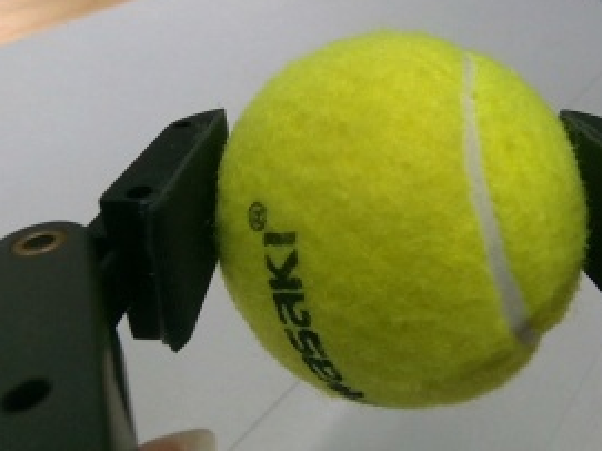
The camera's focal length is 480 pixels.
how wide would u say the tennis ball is 0.056m
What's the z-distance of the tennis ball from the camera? 0.060m
